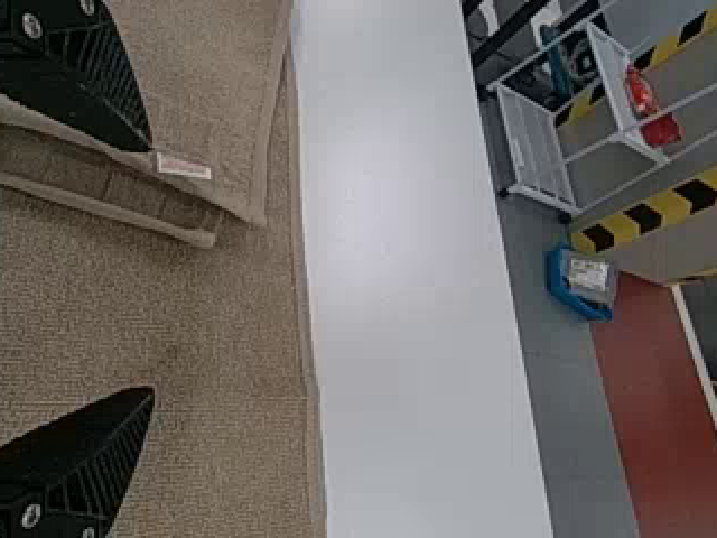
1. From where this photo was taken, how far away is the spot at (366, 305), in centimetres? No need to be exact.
Around 33 centimetres.
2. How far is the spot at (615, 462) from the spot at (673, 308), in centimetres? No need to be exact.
112 centimetres
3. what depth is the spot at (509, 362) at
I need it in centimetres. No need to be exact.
Estimated at 39 centimetres.
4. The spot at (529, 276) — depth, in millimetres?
It's roughly 1910 millimetres from the lens.
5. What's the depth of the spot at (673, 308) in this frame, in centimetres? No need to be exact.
The depth is 252 centimetres.
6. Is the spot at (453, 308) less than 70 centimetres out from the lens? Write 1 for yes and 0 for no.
1
